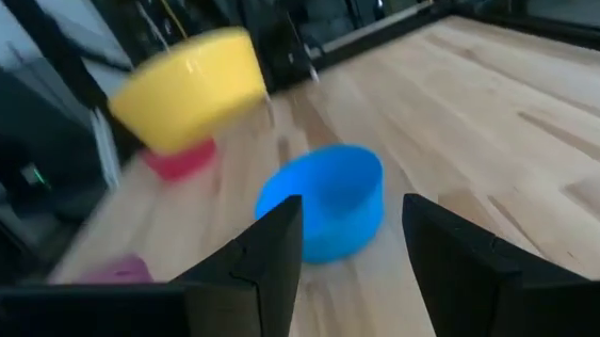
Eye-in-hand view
Would the yellow bowl at (196, 84) sit on the left once the photo is rotated through 180 degrees?
Answer: no
Does dragging the yellow bowl at (196, 84) leftward take it away from the middle of the image?
Answer: yes
